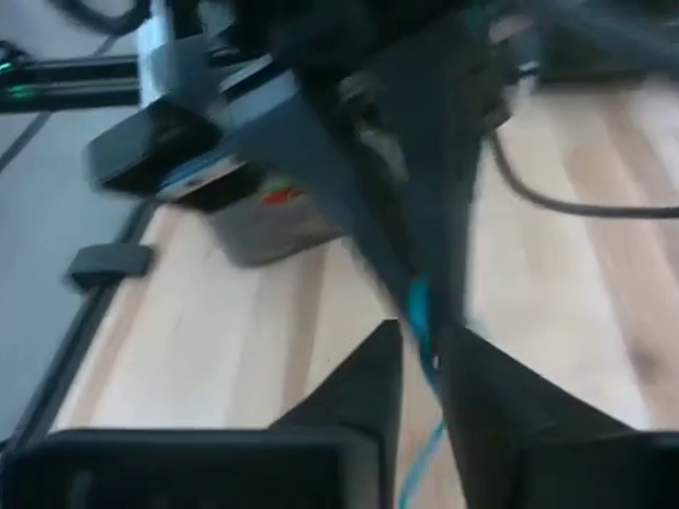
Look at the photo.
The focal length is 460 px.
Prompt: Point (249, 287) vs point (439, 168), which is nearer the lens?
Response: point (439, 168)

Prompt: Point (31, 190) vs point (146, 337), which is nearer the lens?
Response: point (146, 337)

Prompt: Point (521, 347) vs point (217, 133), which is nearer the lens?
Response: point (217, 133)

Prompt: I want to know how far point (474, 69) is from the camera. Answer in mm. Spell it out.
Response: one hundred fifteen millimetres

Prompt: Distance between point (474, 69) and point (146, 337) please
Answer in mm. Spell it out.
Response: two hundred fifty-nine millimetres

